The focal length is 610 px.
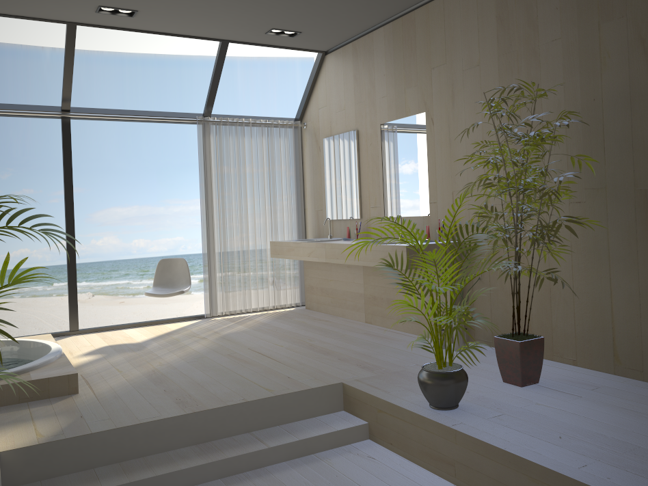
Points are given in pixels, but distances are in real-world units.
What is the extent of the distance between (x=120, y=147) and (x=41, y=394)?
42.7 ft

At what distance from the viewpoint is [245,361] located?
4.38 m

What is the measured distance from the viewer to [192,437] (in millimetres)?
3268

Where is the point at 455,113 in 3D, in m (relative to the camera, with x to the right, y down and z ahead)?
(1.02, -1.01, 4.65)

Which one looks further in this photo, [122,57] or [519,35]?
[122,57]

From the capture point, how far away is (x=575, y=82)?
3694mm

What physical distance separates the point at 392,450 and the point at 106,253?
1371cm

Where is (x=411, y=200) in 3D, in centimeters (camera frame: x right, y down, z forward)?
(76, -37, 521)

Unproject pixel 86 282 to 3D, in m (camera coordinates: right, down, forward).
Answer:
(-6.01, 1.00, 15.47)

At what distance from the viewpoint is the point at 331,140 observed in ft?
20.6

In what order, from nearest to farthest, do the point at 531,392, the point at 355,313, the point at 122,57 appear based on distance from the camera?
the point at 531,392 → the point at 355,313 → the point at 122,57

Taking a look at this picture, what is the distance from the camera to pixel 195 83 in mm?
16219

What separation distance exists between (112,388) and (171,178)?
12.9 metres

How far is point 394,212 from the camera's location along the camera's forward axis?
5.44 m

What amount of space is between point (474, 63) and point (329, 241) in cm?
215

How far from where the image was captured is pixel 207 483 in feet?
9.90

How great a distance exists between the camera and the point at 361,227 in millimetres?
5925

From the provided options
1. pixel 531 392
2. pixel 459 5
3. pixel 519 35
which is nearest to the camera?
pixel 531 392

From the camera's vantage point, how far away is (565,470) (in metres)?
2.35

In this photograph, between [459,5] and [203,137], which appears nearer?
[459,5]

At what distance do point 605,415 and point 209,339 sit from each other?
330 cm

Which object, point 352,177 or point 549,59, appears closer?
point 549,59

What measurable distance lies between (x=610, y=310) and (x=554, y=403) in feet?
2.68
